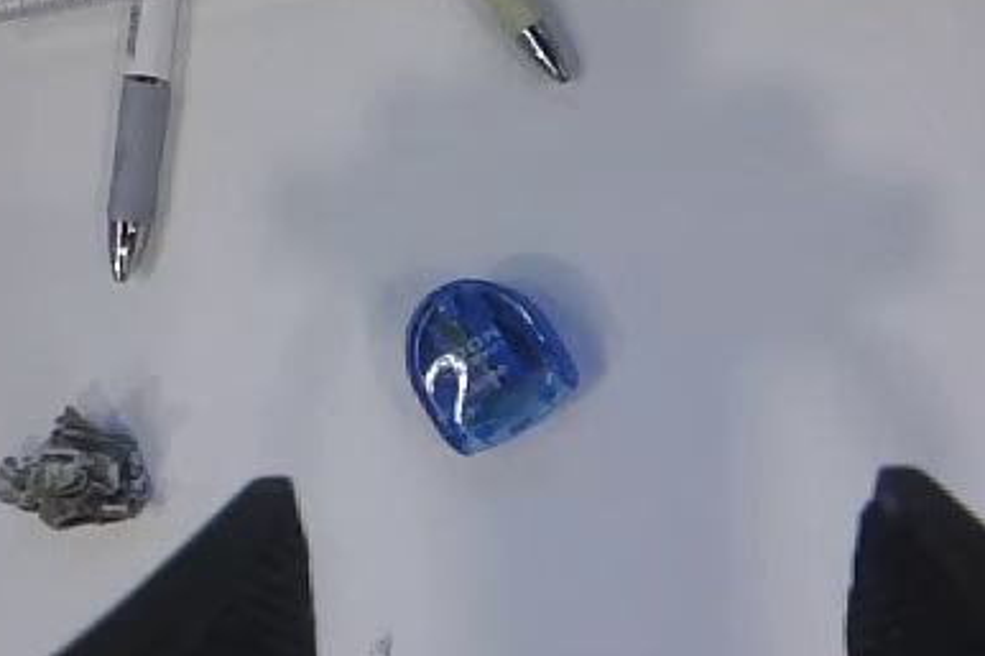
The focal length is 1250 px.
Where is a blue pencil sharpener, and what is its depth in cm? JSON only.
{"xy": [491, 368], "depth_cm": 30.4}
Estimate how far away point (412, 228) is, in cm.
32.9
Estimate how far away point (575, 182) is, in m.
0.322
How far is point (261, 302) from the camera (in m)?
0.335
